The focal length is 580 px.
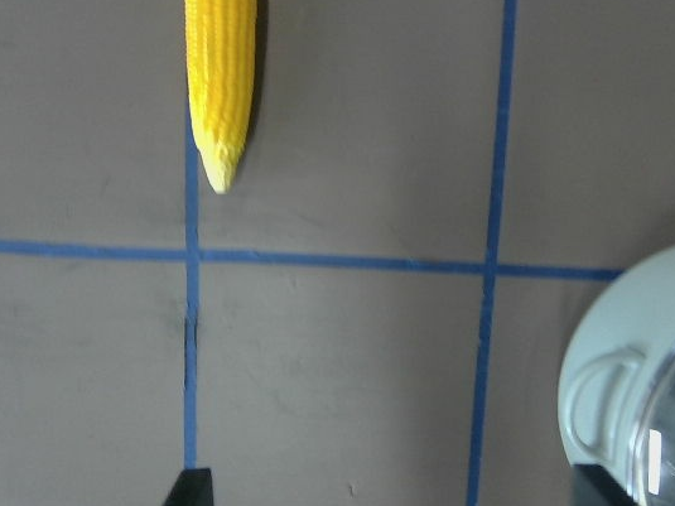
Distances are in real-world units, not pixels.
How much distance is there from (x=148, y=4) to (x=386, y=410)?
1.248ft

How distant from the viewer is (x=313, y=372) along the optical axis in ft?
1.618

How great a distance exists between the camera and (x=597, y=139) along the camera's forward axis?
1.514ft

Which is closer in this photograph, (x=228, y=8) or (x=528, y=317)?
(x=228, y=8)

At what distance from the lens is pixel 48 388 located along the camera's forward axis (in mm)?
500

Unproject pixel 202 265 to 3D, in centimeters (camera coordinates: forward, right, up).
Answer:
(48.3, -11.1, -1.1)

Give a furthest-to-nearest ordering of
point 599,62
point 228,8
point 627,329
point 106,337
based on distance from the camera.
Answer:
1. point 106,337
2. point 599,62
3. point 228,8
4. point 627,329

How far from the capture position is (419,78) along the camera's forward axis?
45.9cm

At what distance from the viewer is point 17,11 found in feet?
1.505

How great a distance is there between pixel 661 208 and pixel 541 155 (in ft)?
0.349

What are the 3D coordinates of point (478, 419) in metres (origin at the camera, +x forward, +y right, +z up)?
(0.495, 0.121, -0.142)

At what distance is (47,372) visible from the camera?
19.63 inches

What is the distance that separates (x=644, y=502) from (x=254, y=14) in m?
0.425

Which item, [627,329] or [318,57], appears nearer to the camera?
[627,329]

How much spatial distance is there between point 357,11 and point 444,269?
21.4cm

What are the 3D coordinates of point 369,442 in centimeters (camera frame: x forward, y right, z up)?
(50.0, 2.7, -16.3)

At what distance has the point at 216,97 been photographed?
425 mm

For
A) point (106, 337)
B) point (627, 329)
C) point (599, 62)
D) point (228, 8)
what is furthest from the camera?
point (106, 337)

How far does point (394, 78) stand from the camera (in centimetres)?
45.9

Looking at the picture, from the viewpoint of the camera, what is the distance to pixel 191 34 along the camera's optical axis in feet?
1.397

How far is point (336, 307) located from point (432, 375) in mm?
100

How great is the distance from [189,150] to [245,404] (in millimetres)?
217
